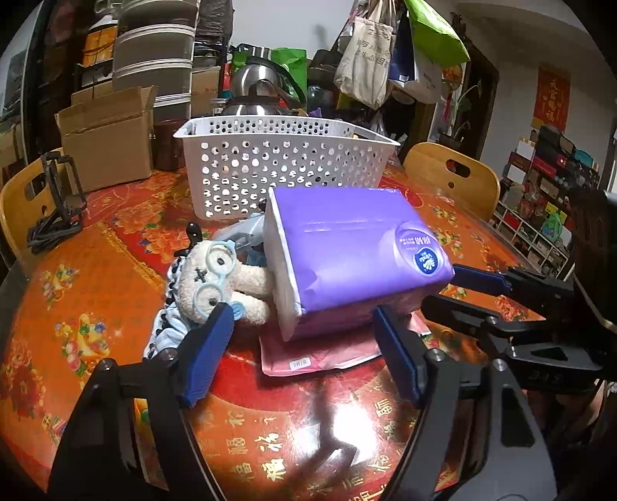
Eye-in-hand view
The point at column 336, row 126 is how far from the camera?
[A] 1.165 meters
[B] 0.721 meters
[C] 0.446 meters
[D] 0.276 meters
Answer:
C
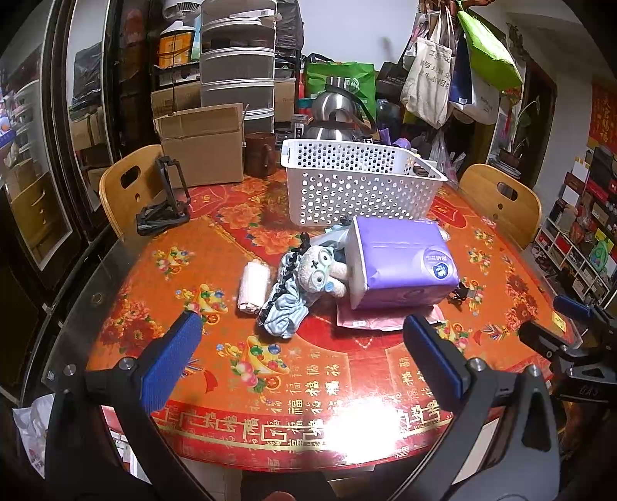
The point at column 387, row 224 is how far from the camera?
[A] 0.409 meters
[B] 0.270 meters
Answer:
B
